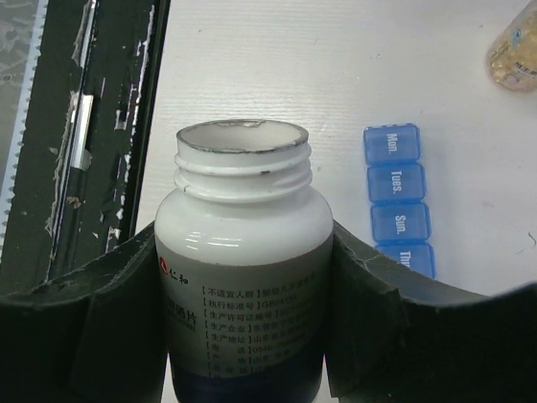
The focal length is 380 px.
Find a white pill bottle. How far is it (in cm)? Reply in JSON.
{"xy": [244, 225], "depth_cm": 8.8}
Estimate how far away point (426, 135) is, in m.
0.290
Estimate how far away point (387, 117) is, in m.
0.297
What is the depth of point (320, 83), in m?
0.311
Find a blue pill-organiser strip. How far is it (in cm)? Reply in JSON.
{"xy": [392, 146], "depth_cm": 27.0}
